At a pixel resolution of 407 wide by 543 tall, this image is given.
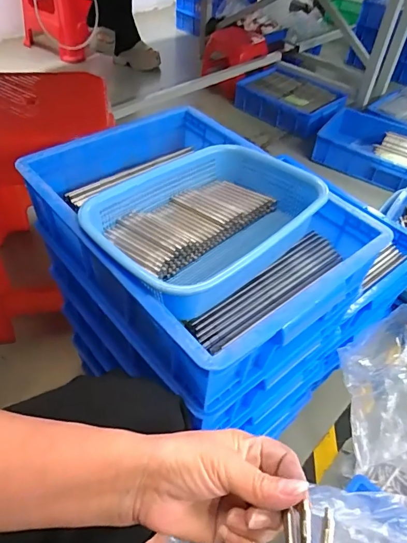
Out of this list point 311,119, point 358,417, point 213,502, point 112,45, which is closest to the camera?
point 213,502

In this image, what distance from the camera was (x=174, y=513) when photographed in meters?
0.284

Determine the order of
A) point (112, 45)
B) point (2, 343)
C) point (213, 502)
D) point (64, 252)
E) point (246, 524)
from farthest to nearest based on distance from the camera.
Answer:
point (112, 45)
point (2, 343)
point (64, 252)
point (213, 502)
point (246, 524)

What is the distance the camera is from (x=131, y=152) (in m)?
0.648

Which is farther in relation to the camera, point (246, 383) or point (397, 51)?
point (397, 51)

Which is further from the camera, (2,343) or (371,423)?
(2,343)

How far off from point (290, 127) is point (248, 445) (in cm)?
161.6

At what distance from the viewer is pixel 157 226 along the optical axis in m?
0.523

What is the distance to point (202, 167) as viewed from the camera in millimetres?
597

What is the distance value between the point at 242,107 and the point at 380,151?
652 millimetres

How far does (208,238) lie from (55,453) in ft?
1.039

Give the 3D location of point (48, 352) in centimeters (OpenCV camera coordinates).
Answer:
(-35.1, 18.3, 92.0)

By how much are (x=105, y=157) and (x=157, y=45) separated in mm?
2058

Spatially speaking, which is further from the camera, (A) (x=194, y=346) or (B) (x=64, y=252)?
(B) (x=64, y=252)

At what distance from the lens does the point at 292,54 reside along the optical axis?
2.086 meters

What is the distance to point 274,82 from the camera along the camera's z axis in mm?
1808

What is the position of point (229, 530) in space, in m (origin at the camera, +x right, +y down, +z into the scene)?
(0.018, 0.179, 0.282)

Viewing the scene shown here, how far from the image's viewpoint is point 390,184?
143.2cm

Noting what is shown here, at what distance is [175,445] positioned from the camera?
0.291 metres

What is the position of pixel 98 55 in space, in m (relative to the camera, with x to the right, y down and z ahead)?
(-0.489, -1.005, 1.897)

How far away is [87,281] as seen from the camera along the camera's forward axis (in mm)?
557

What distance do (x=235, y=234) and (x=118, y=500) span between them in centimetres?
36.6

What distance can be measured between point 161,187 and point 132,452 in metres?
0.366
